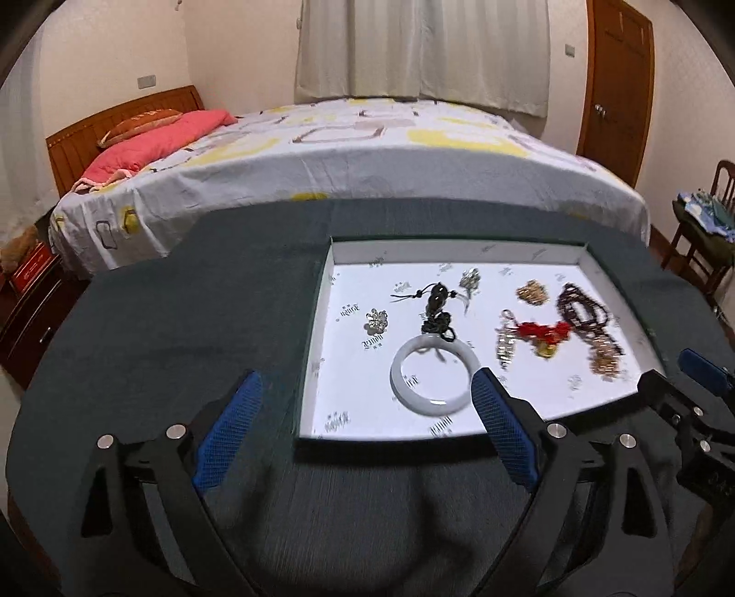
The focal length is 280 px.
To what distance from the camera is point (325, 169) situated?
1.646 feet

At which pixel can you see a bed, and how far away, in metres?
(367,152), 0.482 metres

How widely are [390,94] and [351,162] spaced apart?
139.7 centimetres

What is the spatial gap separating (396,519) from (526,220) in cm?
47.8

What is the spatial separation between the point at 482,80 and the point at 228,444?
2.00m

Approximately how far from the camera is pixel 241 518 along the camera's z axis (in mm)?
130

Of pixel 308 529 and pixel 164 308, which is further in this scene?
pixel 164 308

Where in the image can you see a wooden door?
(616,87)

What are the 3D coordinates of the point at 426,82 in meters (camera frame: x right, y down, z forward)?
(0.365, -1.344, 1.387)

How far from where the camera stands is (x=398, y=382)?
201mm

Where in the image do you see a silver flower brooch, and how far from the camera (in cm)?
(375, 320), 25.5 cm

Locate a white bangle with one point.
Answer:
(429, 406)

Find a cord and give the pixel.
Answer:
(437,299)

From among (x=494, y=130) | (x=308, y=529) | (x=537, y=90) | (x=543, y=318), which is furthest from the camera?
(x=537, y=90)

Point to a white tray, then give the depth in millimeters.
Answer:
(459, 250), 303 millimeters

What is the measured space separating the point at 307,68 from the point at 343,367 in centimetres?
193.8

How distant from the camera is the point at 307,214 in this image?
45.8 cm

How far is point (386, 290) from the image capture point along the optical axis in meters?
0.28

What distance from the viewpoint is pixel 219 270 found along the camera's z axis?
0.32 metres

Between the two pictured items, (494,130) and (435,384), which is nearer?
(435,384)

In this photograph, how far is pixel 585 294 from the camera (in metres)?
0.25

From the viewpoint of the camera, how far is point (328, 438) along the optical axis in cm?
14.4

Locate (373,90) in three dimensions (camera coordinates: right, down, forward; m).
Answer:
(0.035, -1.288, 1.431)
